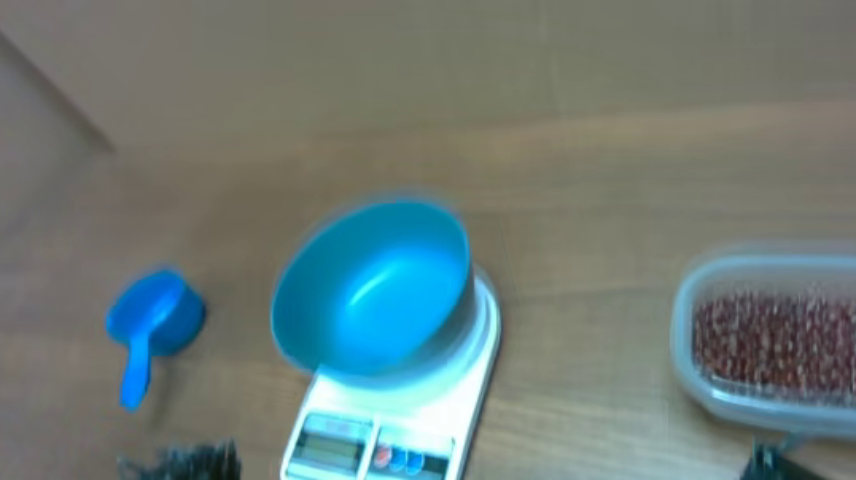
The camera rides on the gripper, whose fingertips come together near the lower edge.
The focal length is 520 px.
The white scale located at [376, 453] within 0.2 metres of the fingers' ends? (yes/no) No.
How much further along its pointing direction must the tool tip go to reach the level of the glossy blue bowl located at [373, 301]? 13.6 inches.
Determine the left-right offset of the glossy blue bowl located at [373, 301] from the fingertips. Left: 4.4 inches.
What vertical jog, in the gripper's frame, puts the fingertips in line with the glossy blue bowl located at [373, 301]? Down: 5.4 inches.
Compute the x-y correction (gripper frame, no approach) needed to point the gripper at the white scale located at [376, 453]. Left: 3.6 inches, then down: 8.5 inches.
